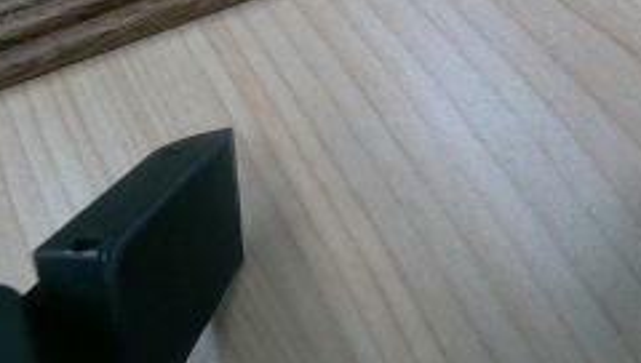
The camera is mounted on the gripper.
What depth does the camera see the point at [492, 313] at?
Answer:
9.4cm.
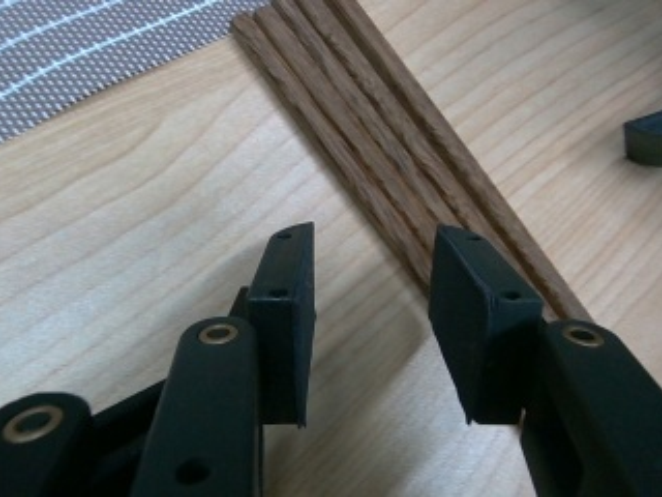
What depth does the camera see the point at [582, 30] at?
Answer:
15.9cm.
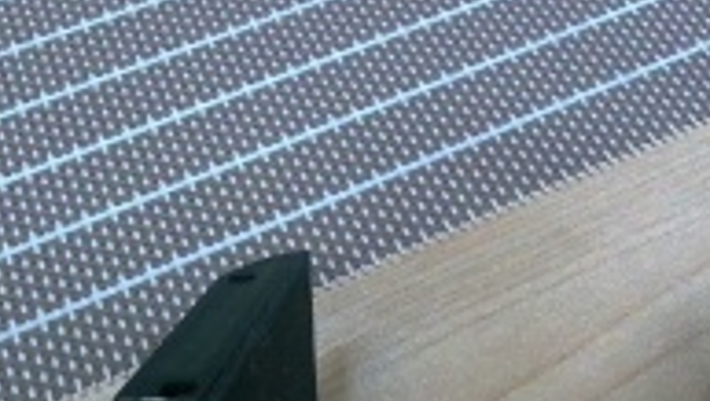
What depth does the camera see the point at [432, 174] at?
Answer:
12.2cm.
